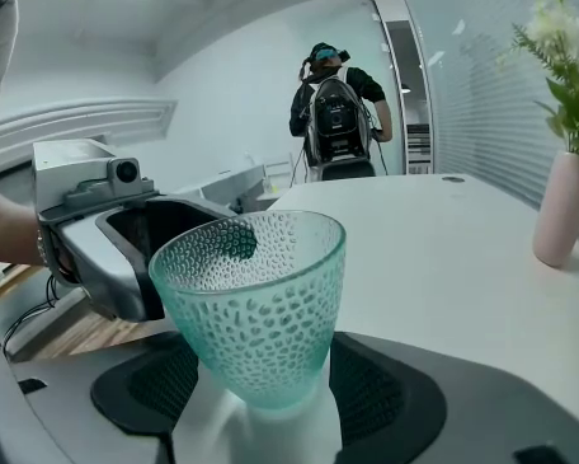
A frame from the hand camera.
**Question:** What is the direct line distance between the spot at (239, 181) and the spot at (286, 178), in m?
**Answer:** 0.68 meters

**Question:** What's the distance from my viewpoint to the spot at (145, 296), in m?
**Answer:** 0.06 meters

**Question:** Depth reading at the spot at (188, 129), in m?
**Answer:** 2.39 meters

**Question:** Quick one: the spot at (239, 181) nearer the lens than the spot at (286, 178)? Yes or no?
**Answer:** yes

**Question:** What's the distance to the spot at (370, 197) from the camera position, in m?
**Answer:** 0.46 meters

